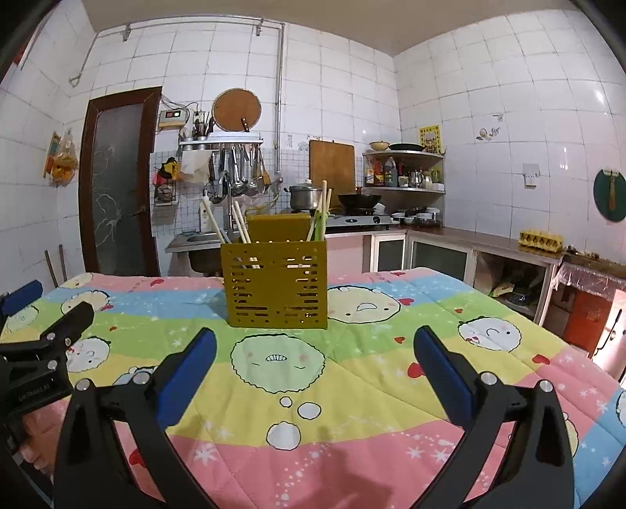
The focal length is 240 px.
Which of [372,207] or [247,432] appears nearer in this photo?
[247,432]

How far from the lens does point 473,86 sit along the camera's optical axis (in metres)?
1.291

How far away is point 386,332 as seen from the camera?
30.9 cm

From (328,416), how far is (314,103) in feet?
6.885

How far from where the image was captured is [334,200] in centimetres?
170.5

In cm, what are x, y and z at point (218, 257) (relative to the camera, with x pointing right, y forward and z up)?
(-48.6, 117.3, -0.3)

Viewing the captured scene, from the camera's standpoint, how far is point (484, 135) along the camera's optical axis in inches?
53.81

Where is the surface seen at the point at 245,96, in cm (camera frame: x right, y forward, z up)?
(-50.4, 145.0, 119.6)

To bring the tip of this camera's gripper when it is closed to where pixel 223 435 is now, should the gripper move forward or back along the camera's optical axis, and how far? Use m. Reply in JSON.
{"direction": "forward", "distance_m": 0.022}

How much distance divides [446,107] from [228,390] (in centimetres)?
239.8

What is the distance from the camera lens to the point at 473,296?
1.201 feet

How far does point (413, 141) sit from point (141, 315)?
8.141 ft

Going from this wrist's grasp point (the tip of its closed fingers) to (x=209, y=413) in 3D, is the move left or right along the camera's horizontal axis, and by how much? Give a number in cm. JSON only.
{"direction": "left", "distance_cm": 9.7}

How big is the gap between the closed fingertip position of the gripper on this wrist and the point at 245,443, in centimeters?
12.8

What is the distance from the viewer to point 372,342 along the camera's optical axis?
29.1 centimetres

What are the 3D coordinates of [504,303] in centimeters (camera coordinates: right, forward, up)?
(106.0, 100.8, -25.7)

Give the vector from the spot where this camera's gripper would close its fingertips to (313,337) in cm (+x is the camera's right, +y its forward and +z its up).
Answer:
(-0.2, 18.9, -7.3)

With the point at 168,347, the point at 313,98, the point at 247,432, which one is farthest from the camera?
the point at 313,98

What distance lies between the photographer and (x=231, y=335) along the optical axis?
0.312 m

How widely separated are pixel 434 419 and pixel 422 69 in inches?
107.06

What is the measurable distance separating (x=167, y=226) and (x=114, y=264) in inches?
21.13

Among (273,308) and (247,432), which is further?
(273,308)

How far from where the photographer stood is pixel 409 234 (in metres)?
1.598

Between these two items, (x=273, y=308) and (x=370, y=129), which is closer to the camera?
(x=273, y=308)

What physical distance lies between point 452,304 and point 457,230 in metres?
1.587

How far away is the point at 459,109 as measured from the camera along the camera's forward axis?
149.5 cm

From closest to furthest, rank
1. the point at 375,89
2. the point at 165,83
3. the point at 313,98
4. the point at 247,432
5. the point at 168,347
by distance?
the point at 247,432, the point at 168,347, the point at 165,83, the point at 313,98, the point at 375,89
